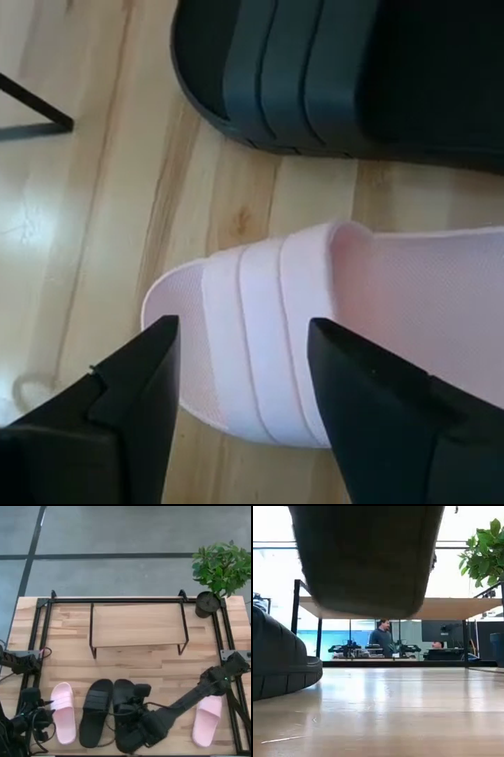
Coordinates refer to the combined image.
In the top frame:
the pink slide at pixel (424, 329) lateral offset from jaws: Right: 3.7 inches
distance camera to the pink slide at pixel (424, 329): 8.3 inches
